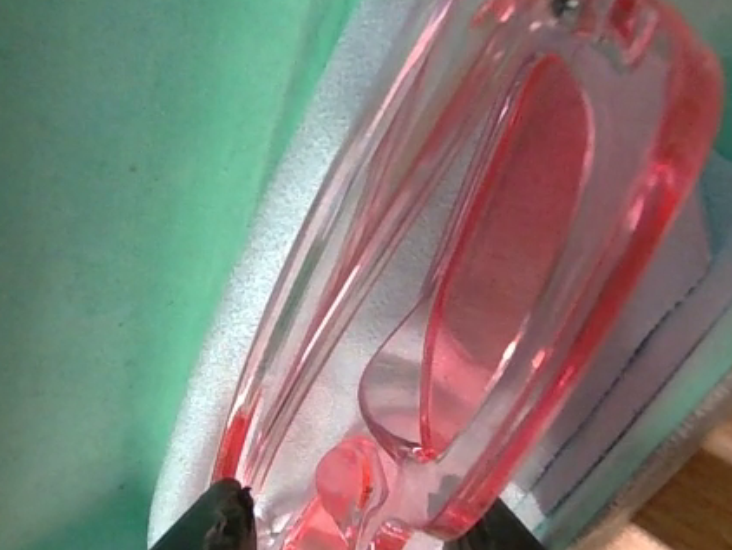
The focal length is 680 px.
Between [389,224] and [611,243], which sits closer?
[611,243]

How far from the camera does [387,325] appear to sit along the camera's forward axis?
0.337ft

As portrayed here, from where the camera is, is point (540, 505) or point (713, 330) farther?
point (540, 505)

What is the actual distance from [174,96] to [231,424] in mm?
59

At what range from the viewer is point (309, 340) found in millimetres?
110

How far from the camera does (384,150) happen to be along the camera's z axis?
0.099 m

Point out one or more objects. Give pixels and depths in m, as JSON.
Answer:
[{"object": "open case", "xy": [49, 209], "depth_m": 0.089}, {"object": "pale cloth", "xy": [241, 302], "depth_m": 0.117}, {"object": "sunglasses", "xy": [483, 259], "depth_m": 0.093}]

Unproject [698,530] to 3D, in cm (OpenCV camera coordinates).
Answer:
(4.1, 3.2, 8.6)

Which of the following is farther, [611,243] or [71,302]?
[71,302]

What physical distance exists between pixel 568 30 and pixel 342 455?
0.069 meters

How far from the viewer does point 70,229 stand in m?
0.093

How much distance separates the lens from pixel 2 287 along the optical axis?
0.298 feet

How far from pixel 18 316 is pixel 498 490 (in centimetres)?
7.2

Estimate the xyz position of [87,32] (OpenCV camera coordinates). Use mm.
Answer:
(-33, -29, 79)

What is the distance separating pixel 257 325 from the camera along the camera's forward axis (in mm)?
116

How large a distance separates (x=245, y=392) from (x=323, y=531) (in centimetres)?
2.7

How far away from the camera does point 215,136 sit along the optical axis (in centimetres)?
10.2

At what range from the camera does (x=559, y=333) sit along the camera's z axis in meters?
0.086
